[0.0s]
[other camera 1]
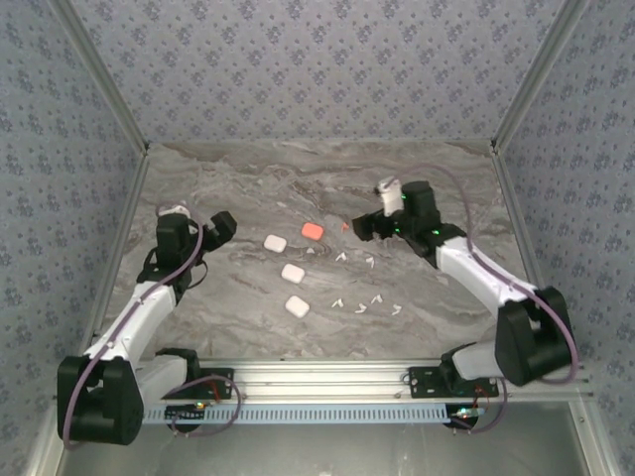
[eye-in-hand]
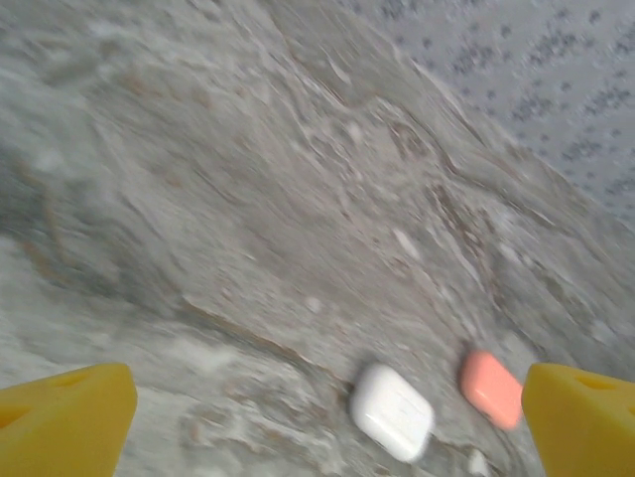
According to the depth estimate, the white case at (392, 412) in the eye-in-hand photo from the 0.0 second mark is 244 mm from the camera.
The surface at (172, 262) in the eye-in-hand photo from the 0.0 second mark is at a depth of 224 mm.
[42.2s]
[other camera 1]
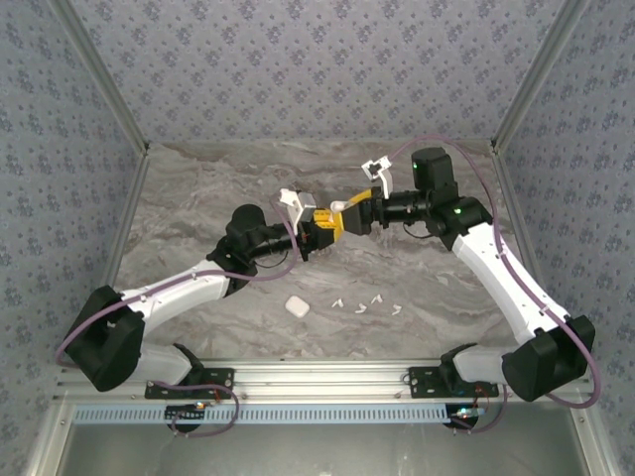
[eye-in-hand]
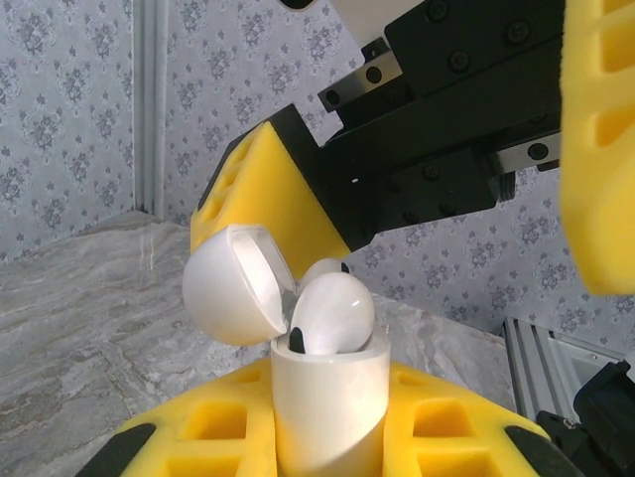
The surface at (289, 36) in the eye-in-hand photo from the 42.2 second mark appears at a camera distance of 614 mm.
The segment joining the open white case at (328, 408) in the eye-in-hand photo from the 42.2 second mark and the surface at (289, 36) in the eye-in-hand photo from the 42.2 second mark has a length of 655 mm.
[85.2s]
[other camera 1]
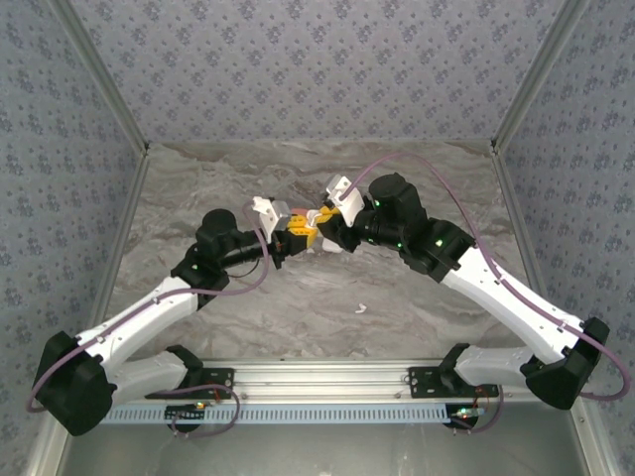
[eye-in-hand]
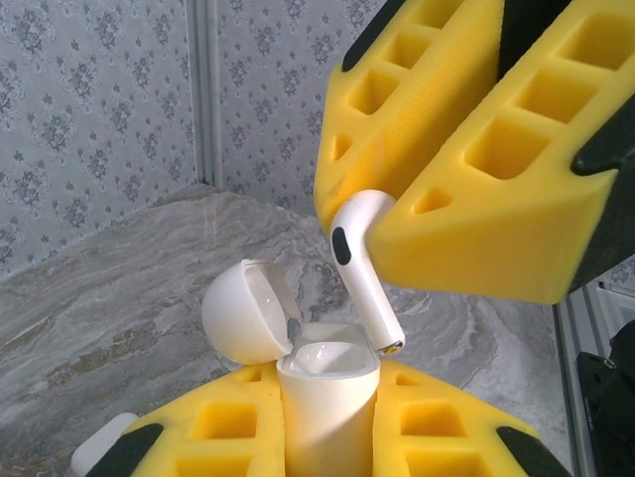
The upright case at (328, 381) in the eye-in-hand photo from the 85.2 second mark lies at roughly 64 mm from the camera.
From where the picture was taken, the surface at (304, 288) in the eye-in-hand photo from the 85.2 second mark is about 563 mm away.
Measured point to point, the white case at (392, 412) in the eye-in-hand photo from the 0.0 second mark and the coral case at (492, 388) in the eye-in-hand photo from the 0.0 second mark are 110 mm apart.
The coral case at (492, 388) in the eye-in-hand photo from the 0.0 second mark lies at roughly 306 mm from the camera.
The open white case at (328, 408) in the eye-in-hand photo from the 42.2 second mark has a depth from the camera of 59 mm.
